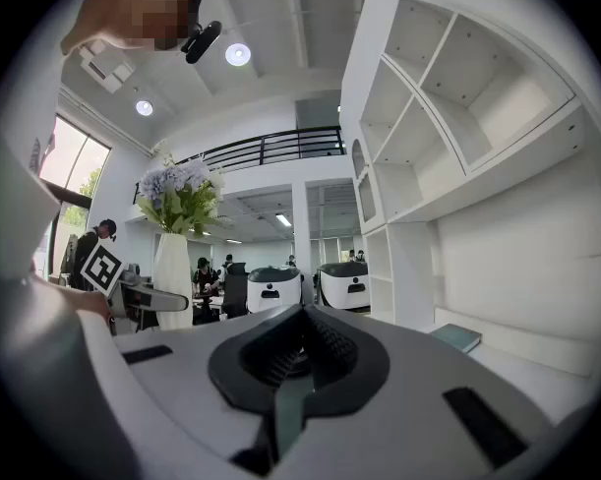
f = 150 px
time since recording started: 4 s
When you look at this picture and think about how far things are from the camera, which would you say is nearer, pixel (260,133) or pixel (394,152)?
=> Pixel (394,152).
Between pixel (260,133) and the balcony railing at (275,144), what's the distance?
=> Roughly 0.60 m.
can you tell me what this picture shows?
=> a fisheye view over a gripper in a bright, high-ceilinged room with white shelves, a vase of flowers, a few people and a railed upper level.
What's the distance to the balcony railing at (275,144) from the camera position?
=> Roughly 2.52 m.
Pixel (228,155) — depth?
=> Roughly 2.66 m.
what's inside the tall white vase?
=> pale flowers with green leaves
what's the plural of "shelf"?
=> the plural of "shelf" is "shelves".
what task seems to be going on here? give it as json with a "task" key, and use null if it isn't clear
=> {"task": null}
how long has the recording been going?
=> it's been going for 4 seconds.
